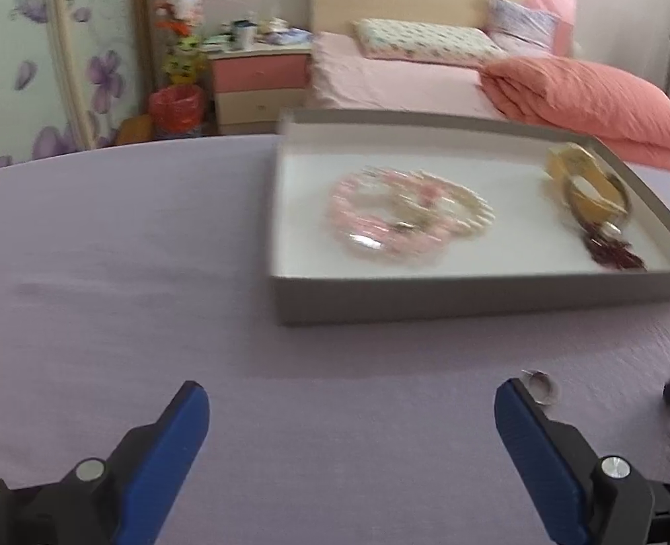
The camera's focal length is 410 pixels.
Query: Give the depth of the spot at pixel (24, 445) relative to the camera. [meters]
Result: About 0.15 m.
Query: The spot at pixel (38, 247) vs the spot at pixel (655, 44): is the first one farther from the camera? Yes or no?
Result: No.
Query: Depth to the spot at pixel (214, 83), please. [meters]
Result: About 1.71 m.
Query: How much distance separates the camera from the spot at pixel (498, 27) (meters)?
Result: About 1.72 m.
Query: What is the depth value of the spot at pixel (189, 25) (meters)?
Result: About 1.62 m.
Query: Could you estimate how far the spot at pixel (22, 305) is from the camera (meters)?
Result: About 0.21 m.
